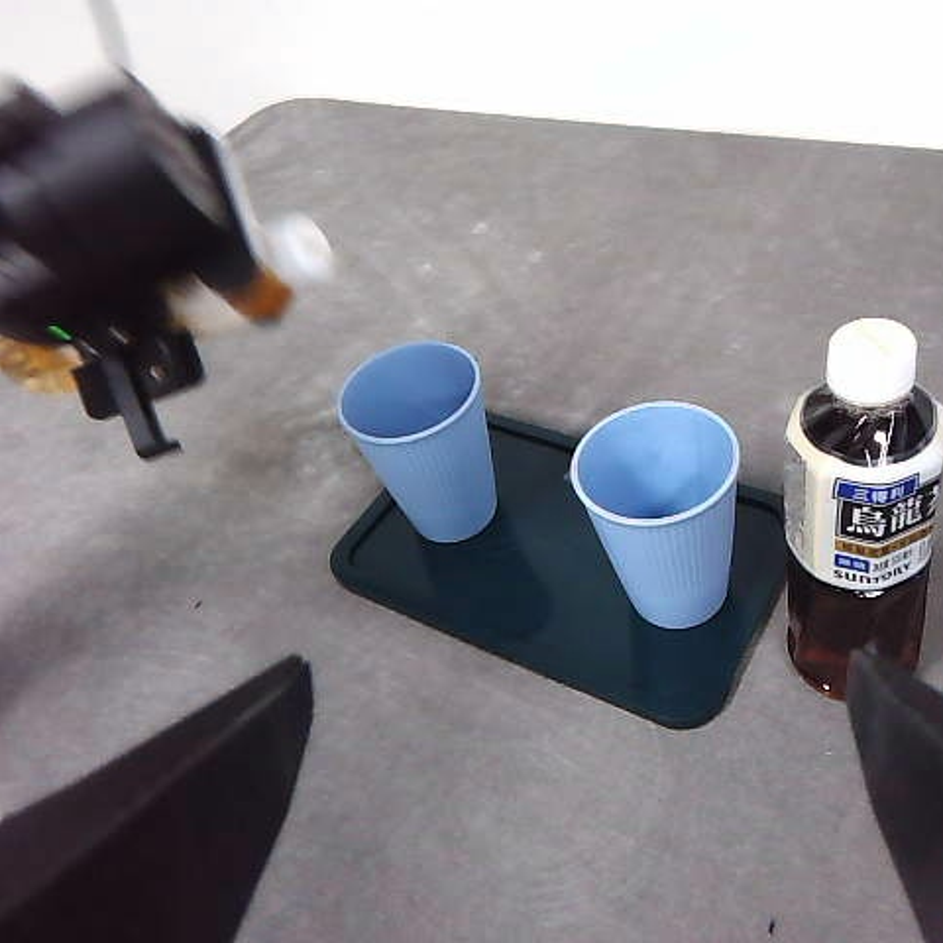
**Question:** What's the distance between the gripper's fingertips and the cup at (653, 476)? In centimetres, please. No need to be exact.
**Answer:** 36 cm

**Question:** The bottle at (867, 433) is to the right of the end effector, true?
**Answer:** yes

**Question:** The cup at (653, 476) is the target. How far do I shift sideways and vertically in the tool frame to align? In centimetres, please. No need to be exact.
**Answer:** right by 4 cm, down by 11 cm

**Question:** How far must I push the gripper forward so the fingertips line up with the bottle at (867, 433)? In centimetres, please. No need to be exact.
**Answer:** 21 cm

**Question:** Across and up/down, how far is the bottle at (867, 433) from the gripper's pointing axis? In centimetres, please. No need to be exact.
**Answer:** right by 11 cm, down by 4 cm

